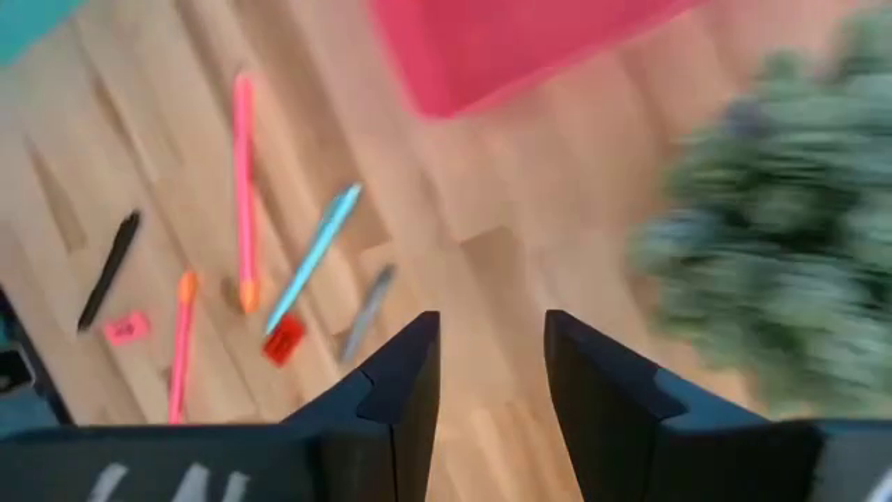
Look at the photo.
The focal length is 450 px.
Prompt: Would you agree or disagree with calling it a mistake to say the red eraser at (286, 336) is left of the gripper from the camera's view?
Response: disagree

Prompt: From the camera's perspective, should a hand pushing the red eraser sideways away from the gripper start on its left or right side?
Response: right

